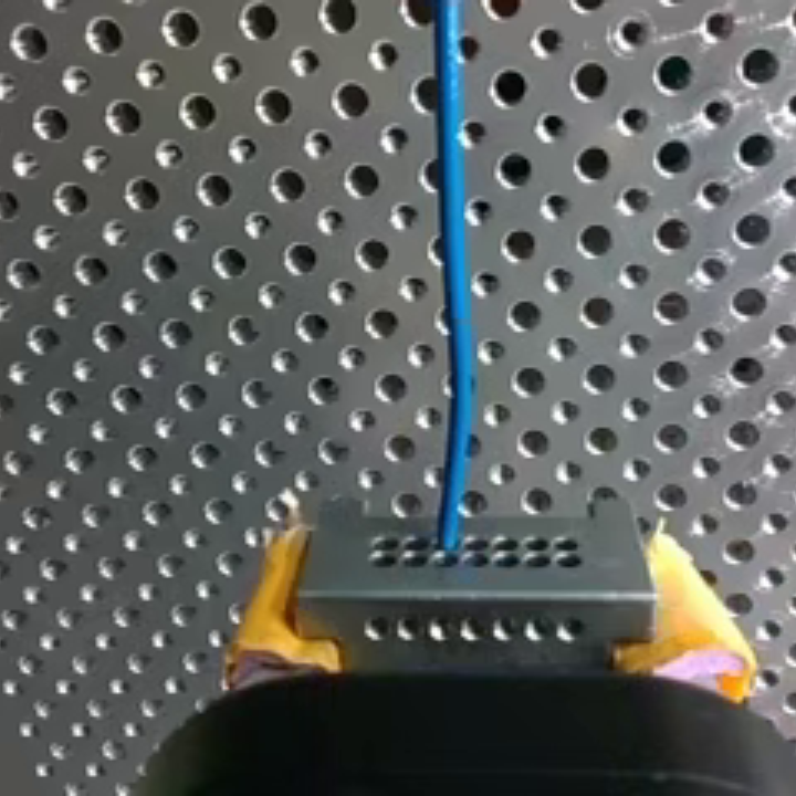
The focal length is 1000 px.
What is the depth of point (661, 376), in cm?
28.5
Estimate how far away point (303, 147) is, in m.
0.26
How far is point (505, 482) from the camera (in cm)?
30.3
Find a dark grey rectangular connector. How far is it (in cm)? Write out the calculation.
Position in the image: (522, 601)
Edges: (300, 585), (651, 585)
Span in pixels = 651 − 300 = 351 px
True span ≈ 4.1 cm
Distance from the camera = focal length × true span ÷ span in pixels = 1000 × 4.1 ÷ 351 = 11.7 cm
